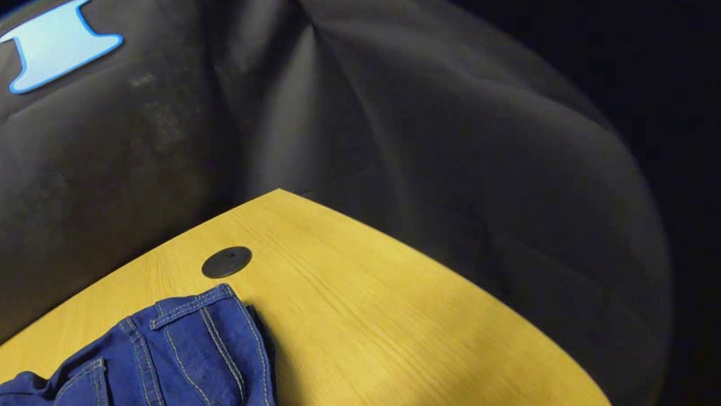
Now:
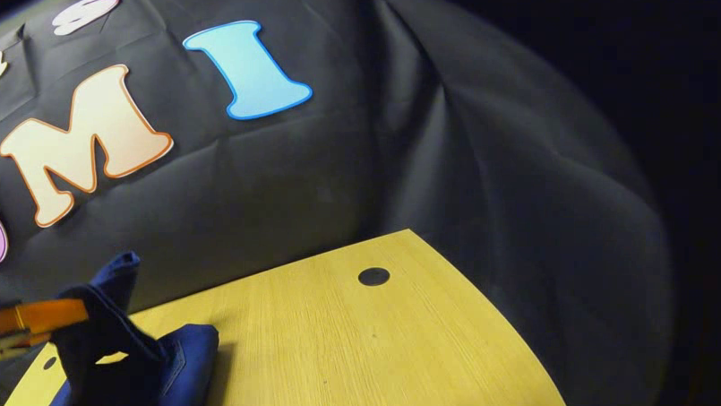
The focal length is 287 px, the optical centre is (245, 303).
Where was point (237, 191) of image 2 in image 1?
[19, 181]
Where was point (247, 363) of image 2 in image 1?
out of view
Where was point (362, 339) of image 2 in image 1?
hidden
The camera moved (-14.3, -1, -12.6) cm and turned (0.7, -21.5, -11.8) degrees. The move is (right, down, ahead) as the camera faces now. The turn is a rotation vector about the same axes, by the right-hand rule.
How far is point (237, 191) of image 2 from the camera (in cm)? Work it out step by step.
In image 1: (19, 181)
Lens distortion: too large to triangulate
Depth ≈ 50.7 cm
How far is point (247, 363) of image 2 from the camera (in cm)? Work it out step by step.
In image 1: out of view, so can't triangulate
Depth ≈ 43.0 cm
